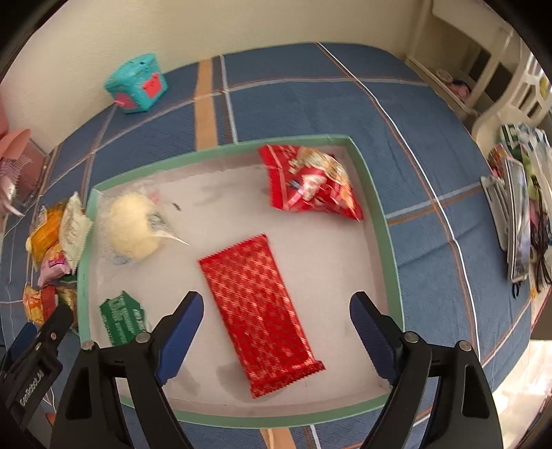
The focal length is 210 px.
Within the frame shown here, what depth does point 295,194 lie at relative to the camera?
5.58 inches

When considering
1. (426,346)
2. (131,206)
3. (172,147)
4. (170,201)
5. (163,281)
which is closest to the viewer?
(426,346)

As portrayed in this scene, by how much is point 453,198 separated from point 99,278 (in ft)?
1.396

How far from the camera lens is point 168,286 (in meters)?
0.172

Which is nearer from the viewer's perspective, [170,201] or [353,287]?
[353,287]

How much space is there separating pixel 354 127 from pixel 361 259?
6.17 inches

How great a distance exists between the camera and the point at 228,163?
0.196 m

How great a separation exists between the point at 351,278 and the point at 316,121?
17.8 cm

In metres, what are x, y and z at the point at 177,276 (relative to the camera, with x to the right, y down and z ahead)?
(-0.088, 0.035, 0.174)

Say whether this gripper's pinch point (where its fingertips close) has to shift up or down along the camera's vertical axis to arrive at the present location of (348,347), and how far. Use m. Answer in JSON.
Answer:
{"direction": "down", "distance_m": 0.054}

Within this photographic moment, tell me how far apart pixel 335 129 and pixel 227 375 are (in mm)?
273

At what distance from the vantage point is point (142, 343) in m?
0.062

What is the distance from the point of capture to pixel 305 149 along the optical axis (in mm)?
157

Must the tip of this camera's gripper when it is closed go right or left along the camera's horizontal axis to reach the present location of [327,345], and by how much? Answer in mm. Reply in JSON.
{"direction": "right", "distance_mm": 41}

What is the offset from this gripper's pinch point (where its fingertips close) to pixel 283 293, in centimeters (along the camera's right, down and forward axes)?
(0.5, 0.6, 2.7)

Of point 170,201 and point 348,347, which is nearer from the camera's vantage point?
point 348,347

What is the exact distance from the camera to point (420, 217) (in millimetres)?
180

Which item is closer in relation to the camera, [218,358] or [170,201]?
[218,358]

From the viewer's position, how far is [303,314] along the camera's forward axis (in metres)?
0.160

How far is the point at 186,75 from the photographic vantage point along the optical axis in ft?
0.918

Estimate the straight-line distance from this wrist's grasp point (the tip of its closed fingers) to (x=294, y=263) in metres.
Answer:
0.048

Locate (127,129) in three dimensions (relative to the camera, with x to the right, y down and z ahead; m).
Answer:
(-0.236, -0.171, 0.244)

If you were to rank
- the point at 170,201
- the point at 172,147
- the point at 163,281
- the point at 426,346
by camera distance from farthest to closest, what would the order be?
the point at 172,147 > the point at 170,201 > the point at 163,281 > the point at 426,346

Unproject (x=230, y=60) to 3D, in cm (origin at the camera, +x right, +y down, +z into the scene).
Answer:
(-8.1, -32.4, 28.3)

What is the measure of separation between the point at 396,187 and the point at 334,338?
160mm

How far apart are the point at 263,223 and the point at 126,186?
6.56 inches

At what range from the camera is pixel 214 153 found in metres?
0.184
